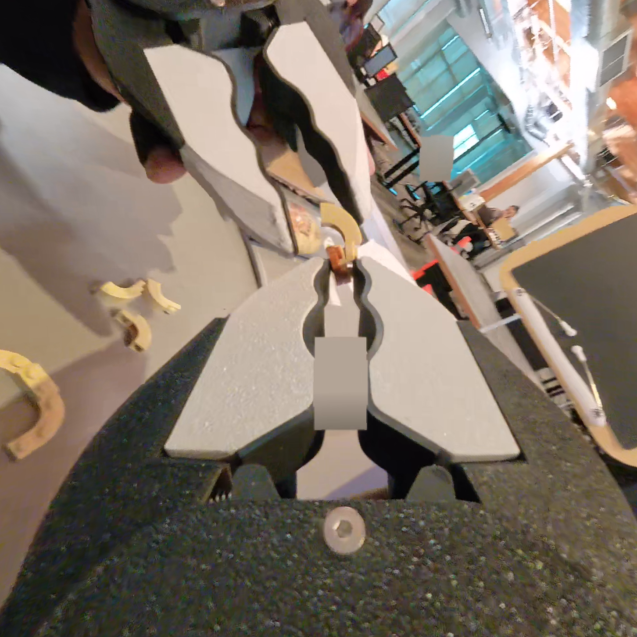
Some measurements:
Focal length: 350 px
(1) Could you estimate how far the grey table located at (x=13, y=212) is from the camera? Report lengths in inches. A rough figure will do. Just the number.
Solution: 8
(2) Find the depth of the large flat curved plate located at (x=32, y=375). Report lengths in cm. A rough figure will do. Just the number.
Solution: 17
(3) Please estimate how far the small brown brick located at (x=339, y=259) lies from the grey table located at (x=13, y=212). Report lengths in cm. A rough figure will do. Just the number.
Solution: 18
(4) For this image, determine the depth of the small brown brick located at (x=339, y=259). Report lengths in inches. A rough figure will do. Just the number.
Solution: 5
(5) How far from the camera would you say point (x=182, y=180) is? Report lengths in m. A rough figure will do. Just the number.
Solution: 0.31
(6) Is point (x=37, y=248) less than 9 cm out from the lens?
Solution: no
